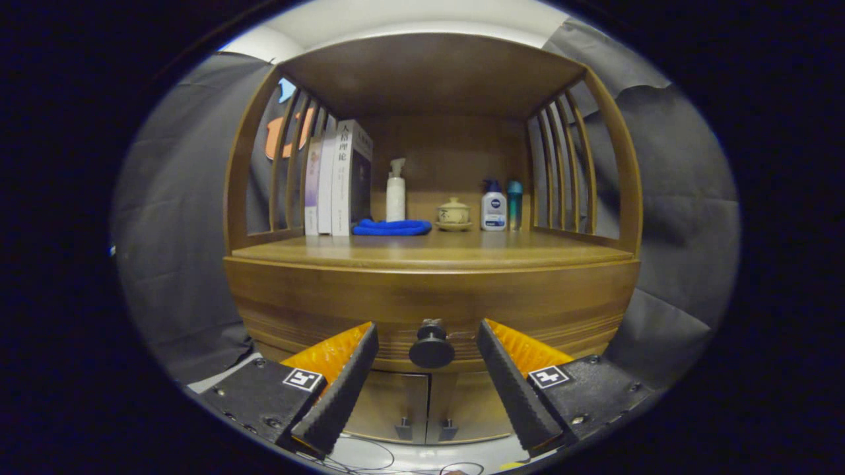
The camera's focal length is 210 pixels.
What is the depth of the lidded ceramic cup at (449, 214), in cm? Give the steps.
Actual size ≈ 7.0 cm
Edge pixels: (438, 214), (470, 214)
Size in the image = 470 − 438 = 32 px
Distance from the camera = focal length × actual size / size in the image = 210 × 7.0 / 32 = 45.9 cm
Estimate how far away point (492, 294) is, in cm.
17.6
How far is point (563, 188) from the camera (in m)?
0.353
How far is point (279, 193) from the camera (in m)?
0.302
